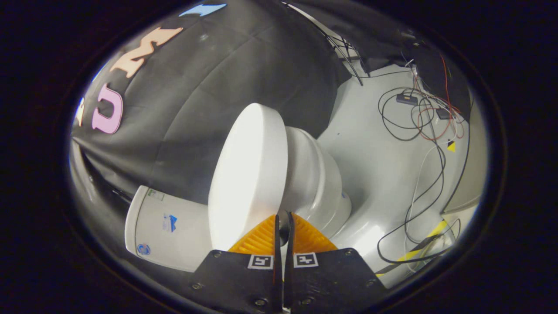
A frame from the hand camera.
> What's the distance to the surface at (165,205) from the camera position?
Roughly 0.404 meters from the viewpoint.
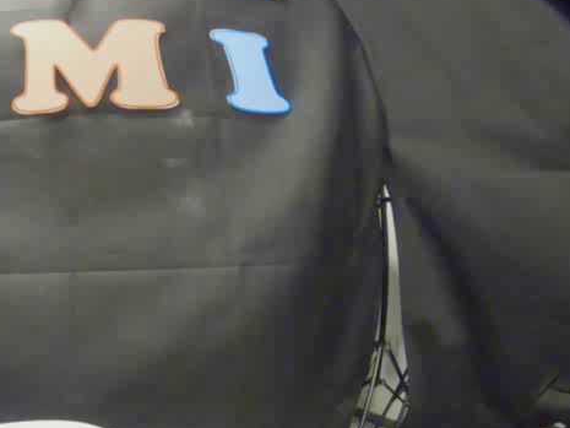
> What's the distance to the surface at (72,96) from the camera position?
Roughly 0.854 meters from the viewpoint.
